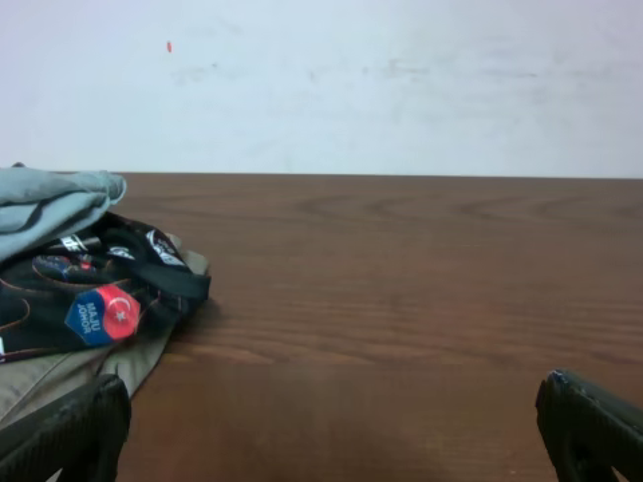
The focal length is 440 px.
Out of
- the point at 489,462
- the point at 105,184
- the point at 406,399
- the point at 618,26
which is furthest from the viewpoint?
the point at 618,26

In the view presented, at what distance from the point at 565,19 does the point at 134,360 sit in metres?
0.558

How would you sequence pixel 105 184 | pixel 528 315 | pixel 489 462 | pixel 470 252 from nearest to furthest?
pixel 489 462 → pixel 105 184 → pixel 528 315 → pixel 470 252

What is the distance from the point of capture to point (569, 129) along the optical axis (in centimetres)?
54.3

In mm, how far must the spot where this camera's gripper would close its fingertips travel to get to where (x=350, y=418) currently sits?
199

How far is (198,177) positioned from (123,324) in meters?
0.355

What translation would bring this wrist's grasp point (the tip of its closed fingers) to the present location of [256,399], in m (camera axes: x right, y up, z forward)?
(-0.045, -0.071, 0.194)

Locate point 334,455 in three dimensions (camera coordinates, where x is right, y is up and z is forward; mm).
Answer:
(8, -127, 255)

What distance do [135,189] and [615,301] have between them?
1.767 feet

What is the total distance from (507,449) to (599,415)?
0.216m

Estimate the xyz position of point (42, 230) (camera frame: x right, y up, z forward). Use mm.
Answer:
(-172, 6, 272)

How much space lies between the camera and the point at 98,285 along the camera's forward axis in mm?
270

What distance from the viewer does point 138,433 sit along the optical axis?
268 mm

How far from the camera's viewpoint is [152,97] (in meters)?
0.548

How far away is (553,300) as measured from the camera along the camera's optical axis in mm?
371

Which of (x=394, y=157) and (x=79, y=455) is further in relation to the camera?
(x=394, y=157)

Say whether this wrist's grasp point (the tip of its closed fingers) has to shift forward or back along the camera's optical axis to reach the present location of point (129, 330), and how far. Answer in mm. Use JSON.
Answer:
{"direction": "forward", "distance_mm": 170}

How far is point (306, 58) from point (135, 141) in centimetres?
24.9

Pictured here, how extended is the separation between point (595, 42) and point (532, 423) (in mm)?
453

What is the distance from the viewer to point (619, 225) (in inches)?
18.72

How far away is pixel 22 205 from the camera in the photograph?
275 mm

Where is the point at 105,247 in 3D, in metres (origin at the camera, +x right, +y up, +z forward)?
(-0.151, -0.004, 0.307)

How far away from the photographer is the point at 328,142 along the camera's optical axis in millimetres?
564

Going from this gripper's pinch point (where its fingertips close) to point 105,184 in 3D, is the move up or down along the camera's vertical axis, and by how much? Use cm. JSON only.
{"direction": "up", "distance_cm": 7.5}

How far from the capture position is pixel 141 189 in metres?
0.556

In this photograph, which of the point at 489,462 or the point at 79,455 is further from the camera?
the point at 489,462

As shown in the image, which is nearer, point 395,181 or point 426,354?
point 426,354
